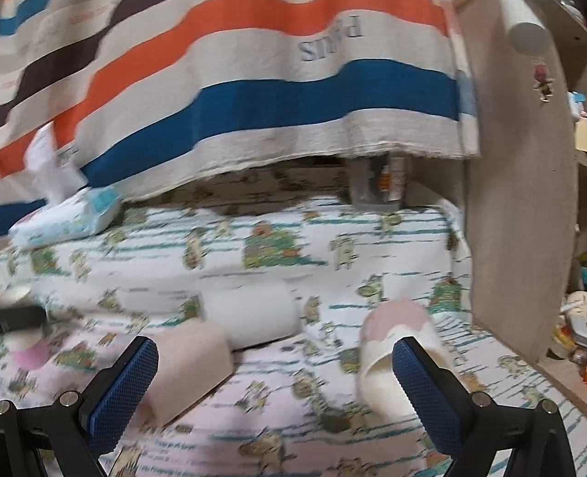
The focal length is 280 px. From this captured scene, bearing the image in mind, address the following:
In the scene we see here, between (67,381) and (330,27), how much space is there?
0.571m

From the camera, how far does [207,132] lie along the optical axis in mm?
308

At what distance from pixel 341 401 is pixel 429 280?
25.5 centimetres

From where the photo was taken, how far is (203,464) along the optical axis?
0.519ft

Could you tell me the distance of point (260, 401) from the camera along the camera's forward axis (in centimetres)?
23.7

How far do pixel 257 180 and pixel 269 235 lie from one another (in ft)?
0.595

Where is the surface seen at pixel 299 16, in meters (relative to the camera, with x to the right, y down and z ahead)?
(0.015, -0.325, 0.319)

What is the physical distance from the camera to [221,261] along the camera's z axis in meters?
0.356

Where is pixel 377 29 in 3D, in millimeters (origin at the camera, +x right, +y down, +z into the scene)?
(106, -256, 265)

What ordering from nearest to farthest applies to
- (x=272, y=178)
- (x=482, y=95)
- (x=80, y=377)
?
(x=80, y=377) < (x=482, y=95) < (x=272, y=178)

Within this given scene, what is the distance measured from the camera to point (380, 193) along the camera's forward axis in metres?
0.366

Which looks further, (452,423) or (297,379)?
(297,379)

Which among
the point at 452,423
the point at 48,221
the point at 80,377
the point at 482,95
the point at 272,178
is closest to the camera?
the point at 452,423

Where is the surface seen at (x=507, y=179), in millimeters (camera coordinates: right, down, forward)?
(278, -81, 284)

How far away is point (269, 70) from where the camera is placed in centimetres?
31.2

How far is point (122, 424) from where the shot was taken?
0.207 ft

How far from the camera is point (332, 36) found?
0.996 feet

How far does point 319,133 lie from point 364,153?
0.300 feet

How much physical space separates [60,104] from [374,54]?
52.0 centimetres

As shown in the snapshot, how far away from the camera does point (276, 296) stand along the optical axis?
12.94 inches

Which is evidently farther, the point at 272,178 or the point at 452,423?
the point at 272,178

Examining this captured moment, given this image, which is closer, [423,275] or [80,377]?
[80,377]

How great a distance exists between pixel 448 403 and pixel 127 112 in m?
0.479
